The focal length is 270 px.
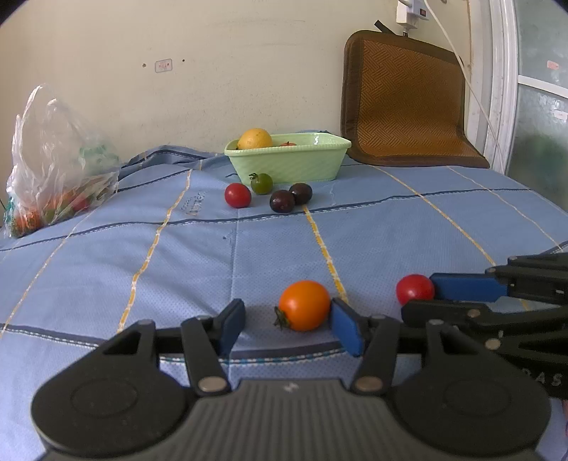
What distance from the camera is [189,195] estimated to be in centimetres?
34.0

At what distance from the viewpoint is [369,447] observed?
0.037 m

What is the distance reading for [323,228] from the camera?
25.2 centimetres

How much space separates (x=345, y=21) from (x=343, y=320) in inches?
22.40

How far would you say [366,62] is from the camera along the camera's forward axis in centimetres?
42.6

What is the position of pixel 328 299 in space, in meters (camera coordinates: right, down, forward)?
(0.022, 0.032, 0.147)

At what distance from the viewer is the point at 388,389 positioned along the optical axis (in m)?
0.055

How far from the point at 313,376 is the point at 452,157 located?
54.6cm

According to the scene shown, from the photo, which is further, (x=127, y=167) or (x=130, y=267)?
(x=127, y=167)

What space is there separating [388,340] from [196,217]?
24.8 cm

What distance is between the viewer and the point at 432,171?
411 millimetres

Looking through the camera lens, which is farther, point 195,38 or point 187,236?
point 195,38

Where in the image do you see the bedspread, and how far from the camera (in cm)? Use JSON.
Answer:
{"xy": [390, 220], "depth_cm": 26.1}

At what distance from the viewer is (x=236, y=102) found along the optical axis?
1.483 feet

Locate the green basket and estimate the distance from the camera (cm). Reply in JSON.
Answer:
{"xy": [287, 163], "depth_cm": 33.2}

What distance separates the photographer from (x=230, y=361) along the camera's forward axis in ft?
0.449

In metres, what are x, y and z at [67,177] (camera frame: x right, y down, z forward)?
(-0.371, -0.110, 0.314)

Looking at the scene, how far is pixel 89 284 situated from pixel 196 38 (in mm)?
452

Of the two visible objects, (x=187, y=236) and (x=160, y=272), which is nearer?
(x=160, y=272)
